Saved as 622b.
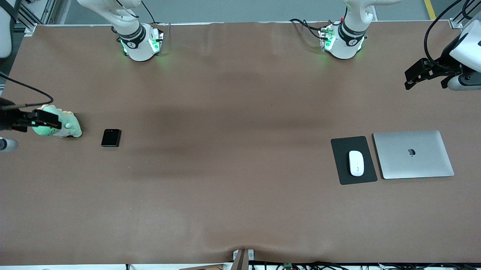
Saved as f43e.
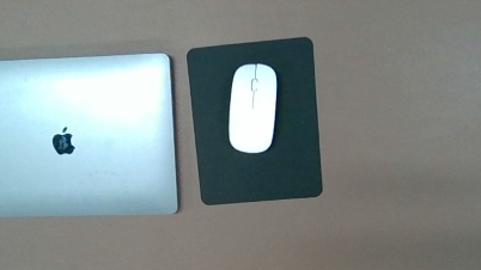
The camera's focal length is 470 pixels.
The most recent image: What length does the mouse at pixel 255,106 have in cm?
Roughly 11.4cm.
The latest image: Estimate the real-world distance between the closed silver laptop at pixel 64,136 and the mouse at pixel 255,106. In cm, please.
Straight line: 26.3cm.
